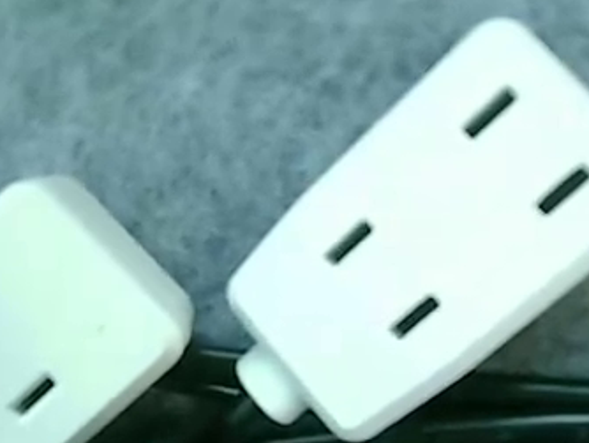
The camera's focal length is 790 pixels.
What depth does the camera see point (78, 249) at? 119 mm.
Let me check the distance from point (48, 120) to point (78, 249). 50 mm.
Point (203, 360) is how far from the camera? 147 mm.
What's the 3D distance point (203, 360) to point (149, 90)? 54 mm.
how far apart point (127, 200) and point (161, 265) 15 mm.
From the camera, how far is point (191, 212)? 157 mm.
Estimate how far from the lens point (161, 265) is. 158 mm.
